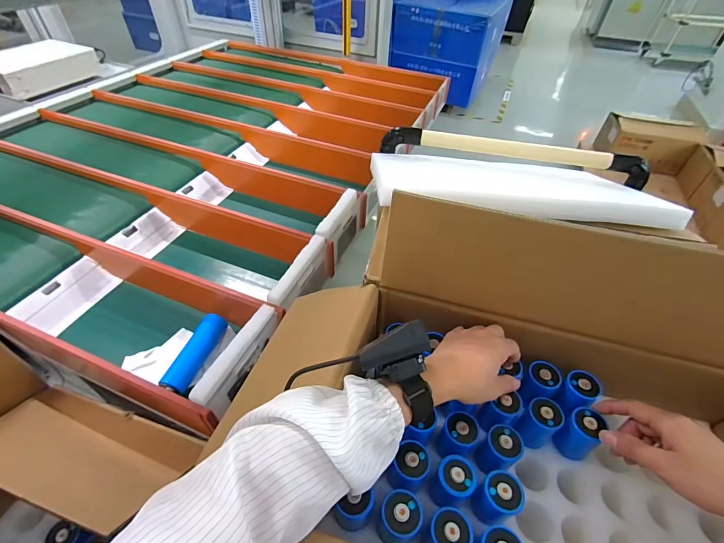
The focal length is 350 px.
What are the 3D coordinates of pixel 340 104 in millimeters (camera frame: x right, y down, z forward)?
(-80, -611, 1284)

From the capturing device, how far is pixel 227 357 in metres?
0.48

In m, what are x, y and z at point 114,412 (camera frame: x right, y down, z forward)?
(-0.363, 0.207, 0.515)

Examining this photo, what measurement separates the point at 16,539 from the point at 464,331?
0.72 meters

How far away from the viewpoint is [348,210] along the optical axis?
0.74 m

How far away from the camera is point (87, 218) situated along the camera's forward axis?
29.99 inches

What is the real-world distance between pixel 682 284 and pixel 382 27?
143.4 centimetres

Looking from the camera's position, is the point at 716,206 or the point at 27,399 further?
the point at 716,206

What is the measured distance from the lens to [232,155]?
101.5 cm

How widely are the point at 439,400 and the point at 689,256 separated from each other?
355 mm

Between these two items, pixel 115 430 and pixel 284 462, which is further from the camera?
pixel 115 430

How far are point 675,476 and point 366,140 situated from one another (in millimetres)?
1256

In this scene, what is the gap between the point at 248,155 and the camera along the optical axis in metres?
1.05

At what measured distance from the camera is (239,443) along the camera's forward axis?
267mm

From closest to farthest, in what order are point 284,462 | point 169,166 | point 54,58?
point 284,462 < point 169,166 < point 54,58

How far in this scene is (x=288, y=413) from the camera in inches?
11.43

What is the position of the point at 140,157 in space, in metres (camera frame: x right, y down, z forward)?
(-0.577, -0.298, 0.915)

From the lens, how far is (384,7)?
54.06 inches

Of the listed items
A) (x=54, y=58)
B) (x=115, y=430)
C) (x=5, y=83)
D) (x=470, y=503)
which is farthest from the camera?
(x=54, y=58)

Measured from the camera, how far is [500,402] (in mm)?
430

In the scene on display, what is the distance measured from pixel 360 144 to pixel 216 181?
614 millimetres

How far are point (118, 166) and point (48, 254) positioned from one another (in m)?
0.31

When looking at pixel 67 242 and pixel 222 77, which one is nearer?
pixel 67 242
